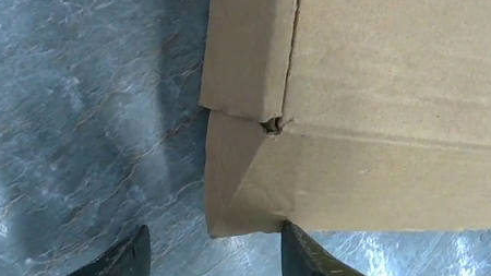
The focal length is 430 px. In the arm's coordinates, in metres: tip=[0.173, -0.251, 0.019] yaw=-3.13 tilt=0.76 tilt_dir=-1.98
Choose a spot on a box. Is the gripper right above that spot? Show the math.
Box: pixel (382, 85)
Going straight down, the gripper lands at: (202, 228)
Gap right in the image ≈ 0.036 m
Gap up in the image ≈ 0.051 m
Image right, in the arm's axes = (cos(yaw), sin(yaw)) = (cos(-3.13), sin(-3.13)) = (-1.000, -0.012)
Image up, in the arm's axes = (-sin(yaw), cos(yaw)) = (0.012, -1.000)
Move = gap right × image right + gap up × image up = 0.036 × (-1.000, -0.012) + 0.051 × (0.012, -1.000) = (-0.035, -0.051) m
Target = tip + move = (0.173, -0.251) + (-0.035, -0.051) = (0.138, -0.302) m
Length of the move = √((-0.035)² + (-0.051)²) = 0.062 m
Lined up (within 0.02 m)? 0.062 ≥ 0.02, so no
